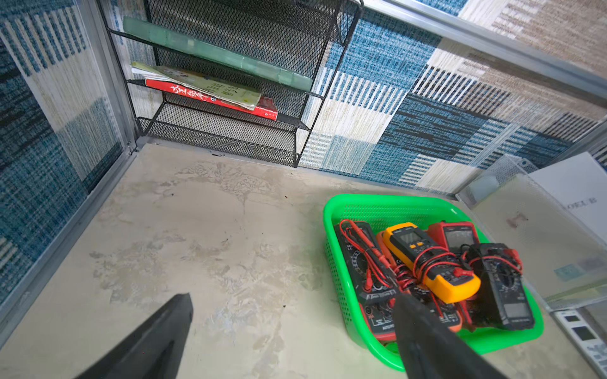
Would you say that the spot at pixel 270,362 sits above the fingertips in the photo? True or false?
False.

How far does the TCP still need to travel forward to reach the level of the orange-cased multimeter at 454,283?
That'd be 14.6 cm.

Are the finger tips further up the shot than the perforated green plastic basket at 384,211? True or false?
False.

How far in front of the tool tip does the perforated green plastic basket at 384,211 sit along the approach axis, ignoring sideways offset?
Approx. 33.1 cm.

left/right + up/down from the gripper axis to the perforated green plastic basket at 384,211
The alignment correction needed for the perforated green plastic basket at 384,211 in gripper coordinates is 20.1 cm right and 17.4 cm down.

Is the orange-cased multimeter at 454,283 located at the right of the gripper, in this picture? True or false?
True.

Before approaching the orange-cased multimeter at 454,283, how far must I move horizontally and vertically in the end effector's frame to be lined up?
The sideways and vertical offset from the gripper's axis to the orange-cased multimeter at 454,283 is 22.9 cm right and 16.6 cm down.

